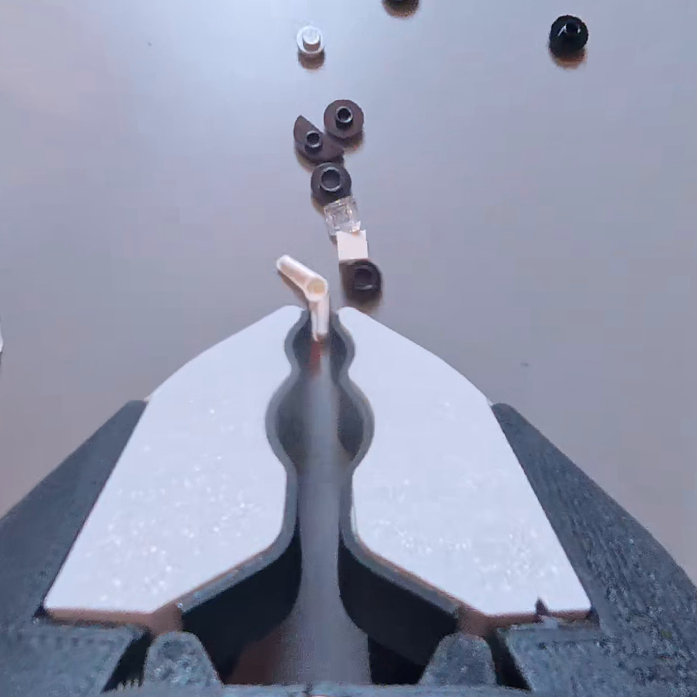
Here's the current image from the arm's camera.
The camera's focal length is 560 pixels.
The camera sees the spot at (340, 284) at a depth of 5.9 in.
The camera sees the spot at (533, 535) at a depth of 2.9 in.
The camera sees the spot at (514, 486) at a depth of 3.2 in.
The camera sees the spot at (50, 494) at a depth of 3.0 in.
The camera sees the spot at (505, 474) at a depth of 3.3 in.
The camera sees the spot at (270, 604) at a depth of 2.9 in.
